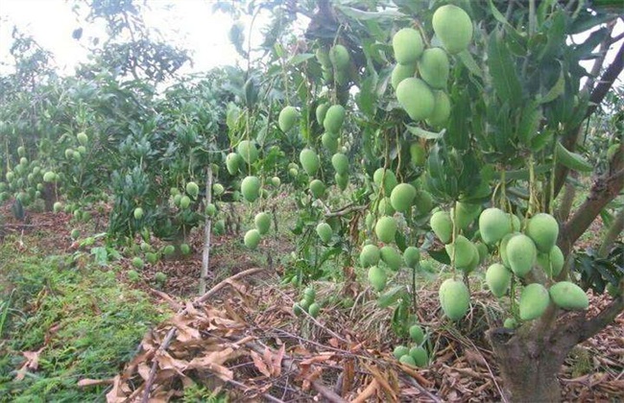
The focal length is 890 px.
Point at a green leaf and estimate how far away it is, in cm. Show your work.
Location: (503, 70)
Edge pixels: (492, 33), (514, 104)
Size in the image = √((514 − 492)² + (104 − 33)²) = 74 px
Physical size ≈ 16.7 cm
Distance = focal length × physical size / size in the image = 890 × 16.7 / 74 = 200.9 cm
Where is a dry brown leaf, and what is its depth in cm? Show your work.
Location: (95, 382)
Edge pixels: (76, 384), (114, 381)
Size in the image = √((114 − 76)² + (384 − 381)²) = 38 px
Physical size ≈ 12.6 cm
Distance = focal length × physical size / size in the image = 890 × 12.6 / 38 = 295.1 cm
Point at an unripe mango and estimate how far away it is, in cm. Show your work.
Location: (452, 28)
Edge pixels: (444, 6), (462, 50)
Size in the image = √((462 − 444)² + (50 − 6)²) = 48 px
Physical size ≈ 10.8 cm
Distance = focal length × physical size / size in the image = 890 × 10.8 / 48 = 200.2 cm
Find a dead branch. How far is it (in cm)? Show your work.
Location: (225, 284)
Edge pixels: (193, 302), (263, 268)
Size in the image = √((263 − 193)² + (302 − 268)²) = 78 px
Physical size ≈ 28.4 cm
Distance = focal length × physical size / size in the image = 890 × 28.4 / 78 = 324.1 cm
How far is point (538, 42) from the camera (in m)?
2.06
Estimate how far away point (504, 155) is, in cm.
207.9
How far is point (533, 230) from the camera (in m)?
2.03
